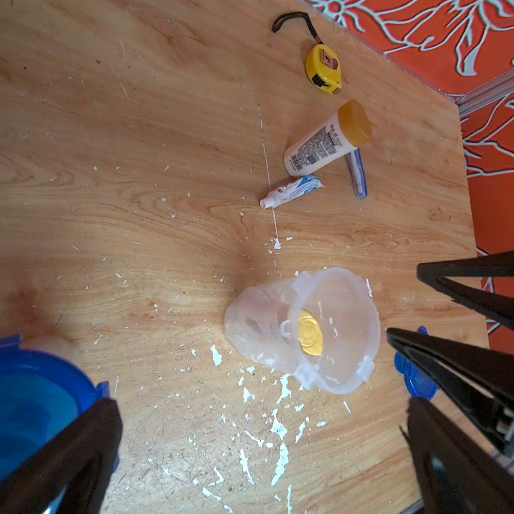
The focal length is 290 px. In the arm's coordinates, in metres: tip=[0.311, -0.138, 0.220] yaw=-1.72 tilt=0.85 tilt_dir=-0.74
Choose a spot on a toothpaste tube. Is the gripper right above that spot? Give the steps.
Toothpaste tube: pixel (308, 183)
Going straight down, the gripper lands at: (143, 349)
Gap right in the picture ≈ 0.181 m
Gap up in the picture ≈ 0.185 m
Picture right, in the arm's axes = (cos(yaw), sin(yaw)) = (cos(-1.72), sin(-1.72)) = (-0.149, -0.989)
Picture up, in the arm's axes = (-sin(yaw), cos(yaw)) = (0.989, -0.149)
Move = gap right · picture right + gap up · picture up = 0.181 · (-0.149, -0.989) + 0.185 · (0.989, -0.149) = (0.156, -0.207) m
New position = tip + move = (0.311, -0.138) + (0.156, -0.207) = (0.467, -0.345) m
Distance to move = √(0.156² + (-0.207)²) = 0.259 m
Lined up (within 0.02 m)? 0.259 ≥ 0.02, so no
